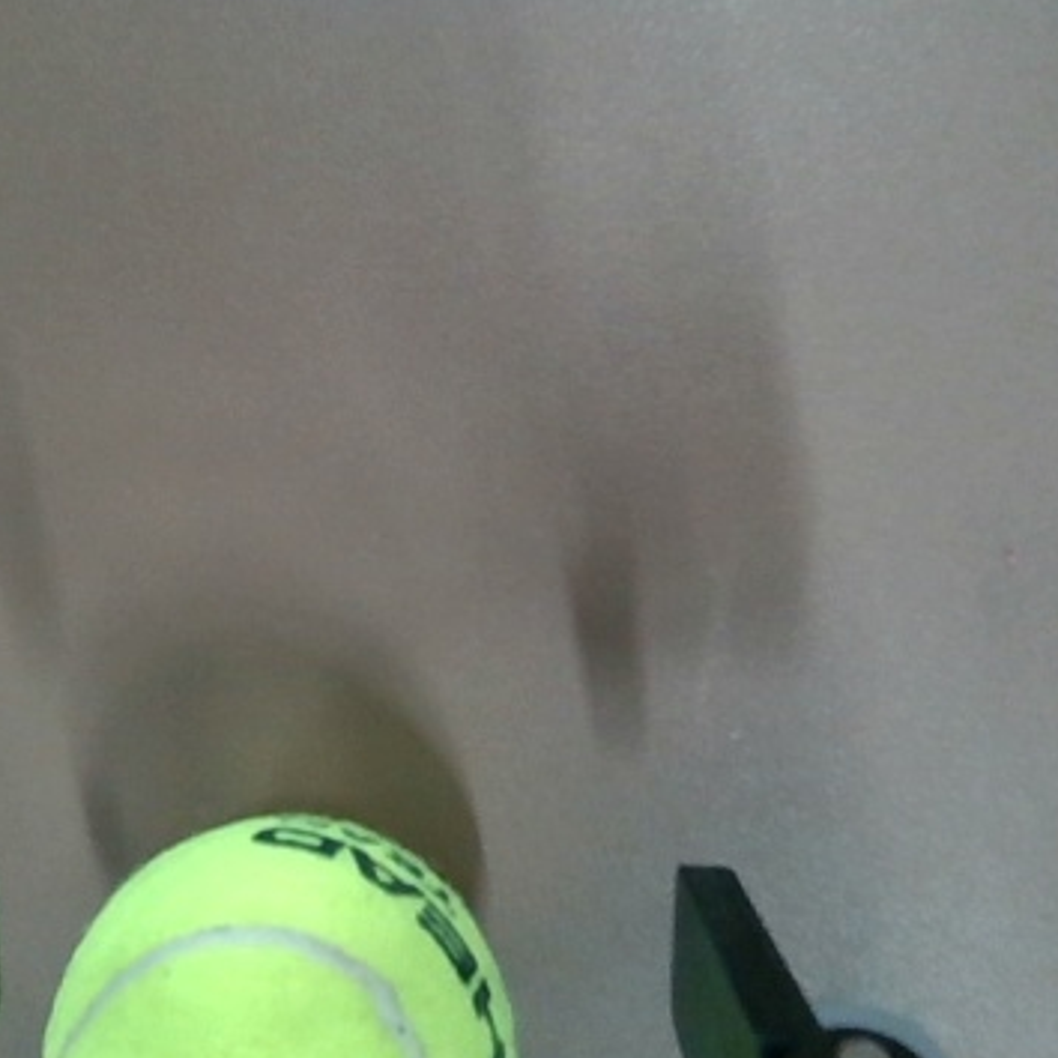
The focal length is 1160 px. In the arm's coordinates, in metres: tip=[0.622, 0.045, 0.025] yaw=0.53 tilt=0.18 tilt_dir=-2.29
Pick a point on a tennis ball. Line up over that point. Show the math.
Tennis ball: pixel (282, 1008)
Going straight down, the gripper lands at: (346, 891)
Offset right in the picture: about -0.001 m
Offset up in the picture: about 0.002 m
Picture right, in the arm's axes = (cos(yaw), sin(yaw)) = (cos(0.53), sin(0.53)) = (0.863, 0.506)
Picture up, in the arm's axes = (-sin(yaw), cos(yaw)) = (-0.506, 0.863)
Move = offset right * picture right + offset up * picture up = -0.001 * (0.863, 0.506) + 0.002 * (-0.506, 0.863) = (-0.002, 0.001) m
Target = tip + move = (0.622, 0.045) + (-0.002, 0.001) = (0.620, 0.046) m
Length of the move = sqrt((-0.002)^2 + 0.001^2) = 0.002 m
Already lined up (within 0.02 m)? 0.002 < 0.02, so yes
